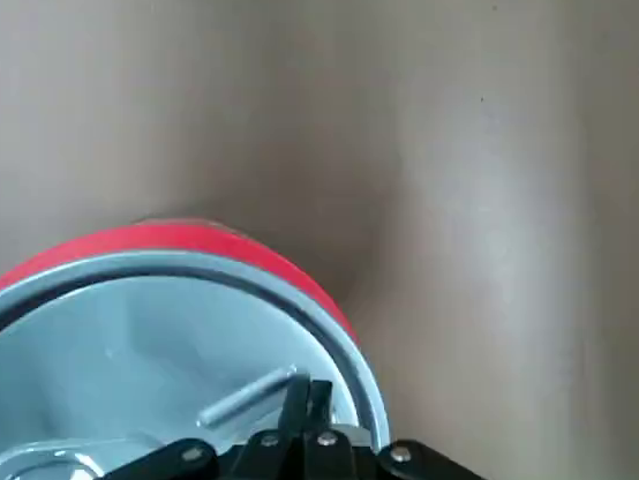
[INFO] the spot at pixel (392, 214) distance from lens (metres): 0.384
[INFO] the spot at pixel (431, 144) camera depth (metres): 0.390
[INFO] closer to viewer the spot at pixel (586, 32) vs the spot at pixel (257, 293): spot at pixel (257, 293)
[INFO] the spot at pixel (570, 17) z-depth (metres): 0.420
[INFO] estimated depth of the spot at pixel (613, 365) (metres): 0.456
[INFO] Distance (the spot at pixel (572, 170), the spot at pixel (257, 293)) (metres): 0.394
